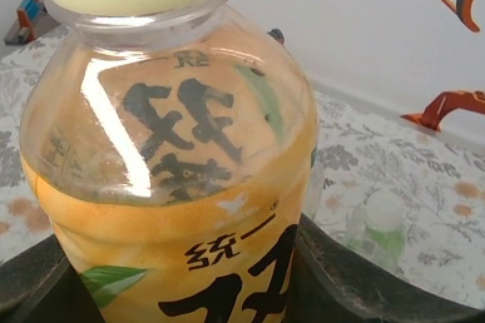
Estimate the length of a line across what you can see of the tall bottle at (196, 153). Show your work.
Physical size ≈ 5.2 cm
Edges: (22, 136), (310, 165)
Apparent size = √((310 − 22)² + (165 − 136)²) = 289 px
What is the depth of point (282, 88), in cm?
8.6
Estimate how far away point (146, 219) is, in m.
0.08
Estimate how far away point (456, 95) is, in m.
0.73
